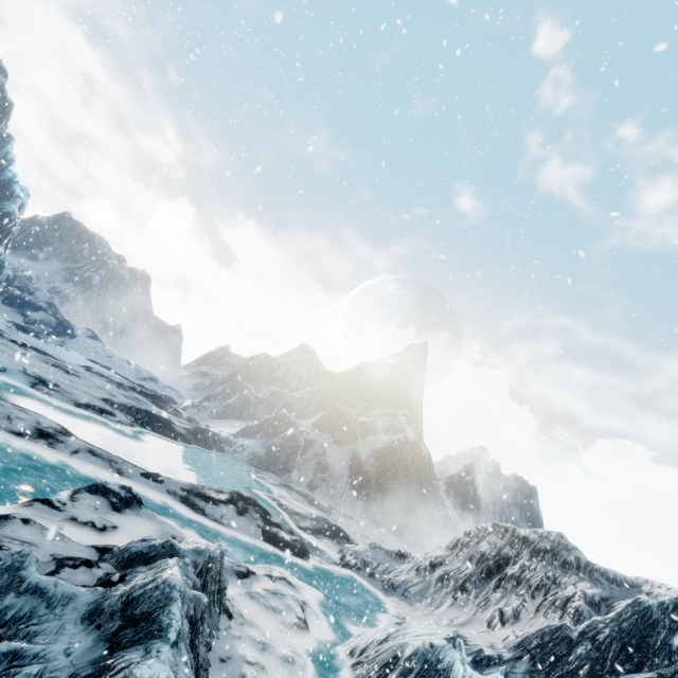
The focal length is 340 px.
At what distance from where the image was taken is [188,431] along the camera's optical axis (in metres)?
25.7

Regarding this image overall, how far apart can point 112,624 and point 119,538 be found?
408 cm

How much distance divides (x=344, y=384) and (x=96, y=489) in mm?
54019

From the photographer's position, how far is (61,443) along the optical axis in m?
10.4

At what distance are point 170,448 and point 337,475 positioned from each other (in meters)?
19.0

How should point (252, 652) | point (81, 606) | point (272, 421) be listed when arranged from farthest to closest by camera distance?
point (272, 421) → point (252, 652) → point (81, 606)

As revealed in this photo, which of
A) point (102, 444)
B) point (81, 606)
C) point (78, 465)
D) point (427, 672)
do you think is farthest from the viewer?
point (102, 444)

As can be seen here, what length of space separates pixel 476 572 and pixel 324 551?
6.32m

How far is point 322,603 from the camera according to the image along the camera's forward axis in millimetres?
9812

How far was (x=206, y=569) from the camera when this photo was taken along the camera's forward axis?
5.71m

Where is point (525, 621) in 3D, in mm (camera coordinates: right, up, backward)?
(6369, -9616, -11547)

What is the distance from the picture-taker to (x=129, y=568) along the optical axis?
5.23 meters

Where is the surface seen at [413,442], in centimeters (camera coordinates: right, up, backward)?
(922, -1275, -4184)

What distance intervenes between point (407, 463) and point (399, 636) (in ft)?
108

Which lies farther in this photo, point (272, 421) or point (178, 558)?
point (272, 421)

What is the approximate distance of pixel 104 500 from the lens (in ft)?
26.6

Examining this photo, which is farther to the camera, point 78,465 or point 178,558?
point 78,465

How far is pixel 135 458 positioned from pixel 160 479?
410 centimetres

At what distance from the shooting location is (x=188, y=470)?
17641 millimetres

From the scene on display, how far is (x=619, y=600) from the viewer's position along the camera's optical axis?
38.4 feet

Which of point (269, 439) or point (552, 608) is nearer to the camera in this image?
point (552, 608)

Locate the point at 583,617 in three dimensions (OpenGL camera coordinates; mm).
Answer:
(7833, -8921, -10875)

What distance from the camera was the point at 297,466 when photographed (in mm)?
34406
